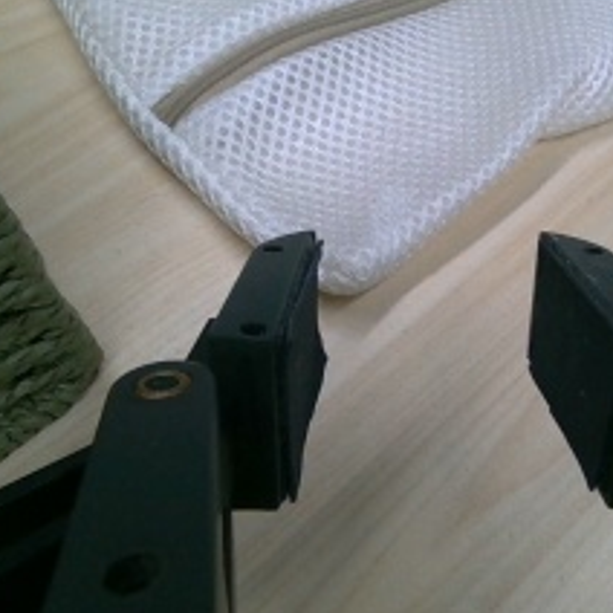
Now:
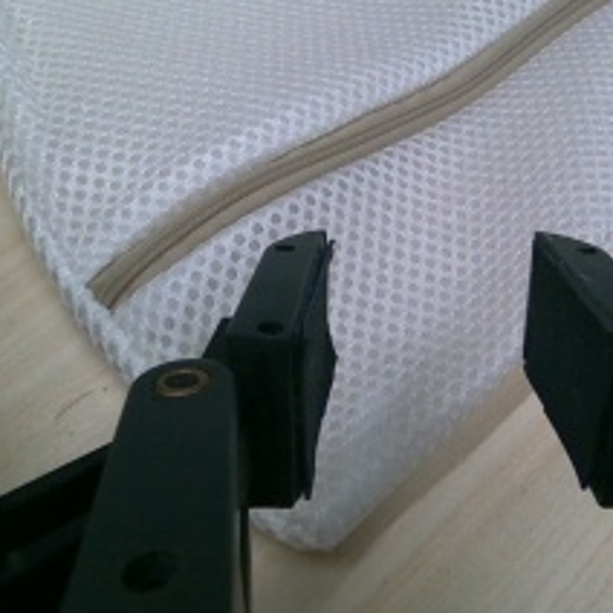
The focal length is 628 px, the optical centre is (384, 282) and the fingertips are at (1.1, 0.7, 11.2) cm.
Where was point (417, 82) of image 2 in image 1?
out of view
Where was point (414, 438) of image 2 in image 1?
[430, 213]
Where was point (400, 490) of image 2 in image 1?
[416, 263]
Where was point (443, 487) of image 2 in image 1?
[452, 266]
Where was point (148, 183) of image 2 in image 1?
[202, 30]
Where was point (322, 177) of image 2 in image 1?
[346, 34]
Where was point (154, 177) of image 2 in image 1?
[207, 26]
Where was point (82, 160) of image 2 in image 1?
[145, 13]
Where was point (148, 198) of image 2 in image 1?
[202, 41]
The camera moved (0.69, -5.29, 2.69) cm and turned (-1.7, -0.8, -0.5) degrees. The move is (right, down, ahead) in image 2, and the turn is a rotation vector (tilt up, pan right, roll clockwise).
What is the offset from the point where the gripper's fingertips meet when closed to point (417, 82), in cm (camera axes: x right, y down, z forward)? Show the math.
In image 1: out of view, so can't triangulate
Depth ~ 17.6 cm
Right of the camera = (x - centre x) * depth / focal length = (417 - 384) * 17.6 / 628 = 0.9 cm
Down from the camera = (y - centre y) * depth / focal length = (82 - 282) * 17.6 / 628 = -5.6 cm
Offset = (right, down, depth) - fingertips = (0.9, -5.6, 17.6) - (1.1, 0.7, 11.2) = (-0.2, -6.3, 6.4) cm
If I closed now, would that point be between the fingertips? no
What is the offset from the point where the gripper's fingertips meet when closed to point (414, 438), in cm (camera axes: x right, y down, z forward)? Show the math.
In image 1: (430, 213)
Lens distortion: small
With the camera's turn undone = (430, 213) rotated by (1.7, 0.8, 0.5) degrees = (440, 194)
Shift in y = 194 - 438 = -244 px
Pixels from centre = 194 - 282 = -88 px
Depth = (focal length * move down - pixels from centre * move ahead) / shift = (628 * (-5.29) - (-88) * 2.69) / (-244) = (-3322.12 - (-236.72)) / (-244) = -3085.4 / (-244) = 12.6 cm
Right of the camera = (x - centre x) * depth / focal length = (414 - 384) * 12.6 / 628 = 0.6 cm
Down from the camera = (y - centre y) * depth / focal length = (438 - 282) * 12.6 / 628 = 3.1 cm
Offset = (right, down, depth) - fingertips = (0.6, 3.1, 12.6) - (1.1, 0.7, 11.2) = (-0.5, 2.4, 1.4) cm
If I closed now, would that point be between the fingertips? no
